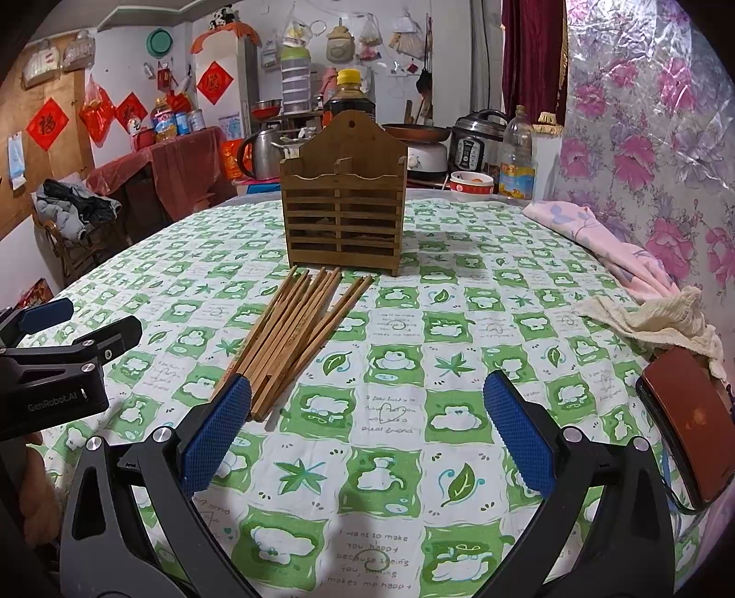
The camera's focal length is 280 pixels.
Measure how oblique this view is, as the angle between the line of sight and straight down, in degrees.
57 degrees

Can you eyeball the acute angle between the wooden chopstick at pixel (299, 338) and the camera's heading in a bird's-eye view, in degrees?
22 degrees

